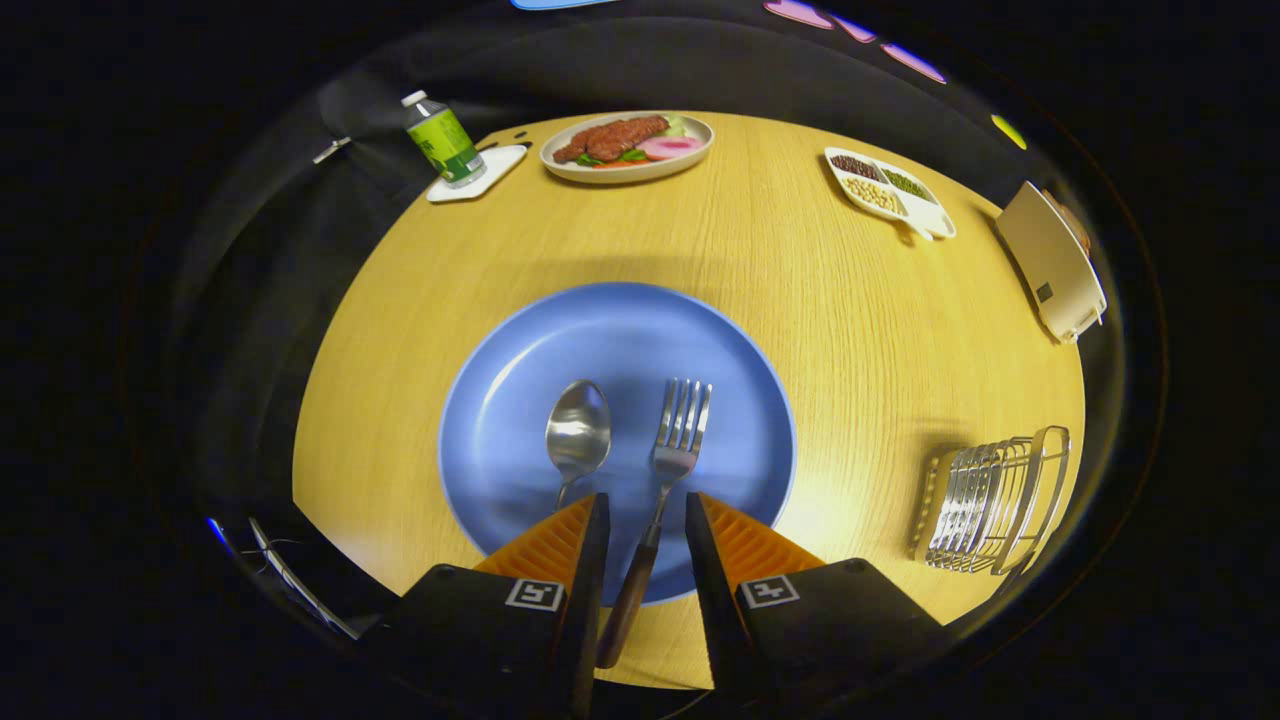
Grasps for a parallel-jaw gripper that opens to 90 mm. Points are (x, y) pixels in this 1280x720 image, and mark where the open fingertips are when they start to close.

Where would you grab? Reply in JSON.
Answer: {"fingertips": [[635, 499], [686, 501]]}

